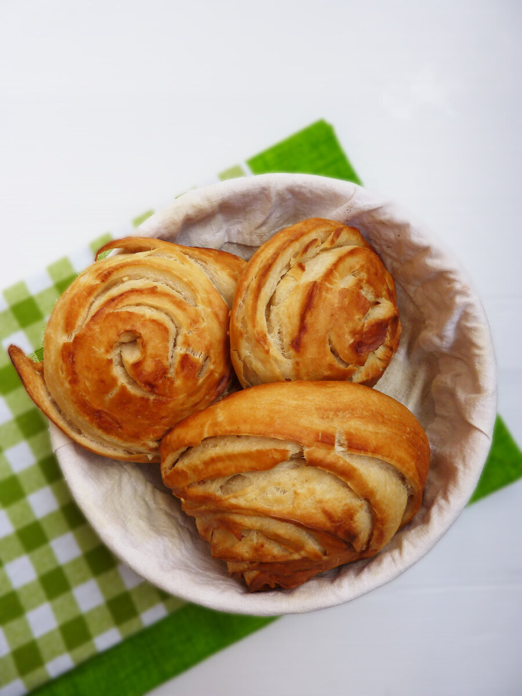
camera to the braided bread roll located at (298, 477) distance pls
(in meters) 0.376
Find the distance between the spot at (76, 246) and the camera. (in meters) 0.505
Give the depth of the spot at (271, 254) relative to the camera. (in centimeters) 40.1
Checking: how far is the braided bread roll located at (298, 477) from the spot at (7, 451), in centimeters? 20.8
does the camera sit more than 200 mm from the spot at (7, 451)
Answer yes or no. Yes
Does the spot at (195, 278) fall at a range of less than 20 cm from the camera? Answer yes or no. No
